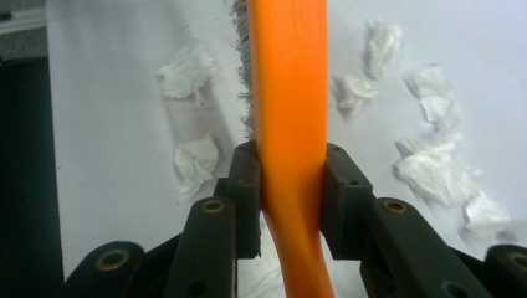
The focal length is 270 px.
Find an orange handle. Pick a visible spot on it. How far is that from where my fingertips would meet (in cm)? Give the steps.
Where the fingertips would meet: at (284, 164), depth ≈ 11.2 cm
Orange handle: at (287, 22), depth ≈ 7.7 cm
Ahead = object depth − fingertip depth = 7.7 − 11.2 = -3.5 cm
Right of the fingertips ≈ -0.2 cm
Down from the fingertips ≈ -4.2 cm
Total distance = √(ahead² + right² + down²) = √((-3.5)² + (-0.2)² + (-4.2)²) = 5.5 cm
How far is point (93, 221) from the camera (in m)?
0.18
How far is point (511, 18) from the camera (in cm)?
29.4
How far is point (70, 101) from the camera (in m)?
0.22
